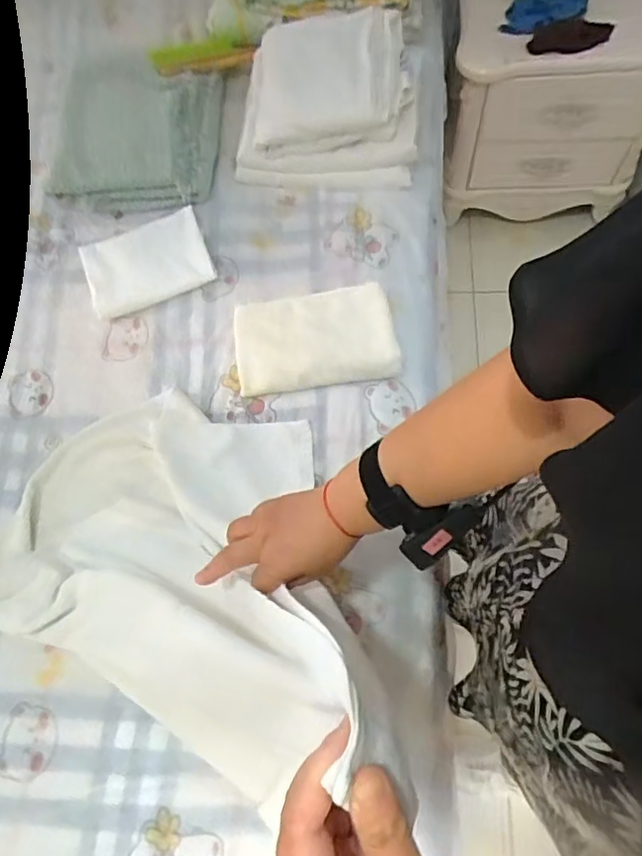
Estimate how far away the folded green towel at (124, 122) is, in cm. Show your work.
Edge pixels: (58, 132), (220, 132)
Real size ≈ 28.3 cm
Size in the image = 220 - 58 = 162 px
Focal length ≈ 560 px
Depth = focal length · real size / size in the image = 560 · 28.3 / 162 = 97.8 cm
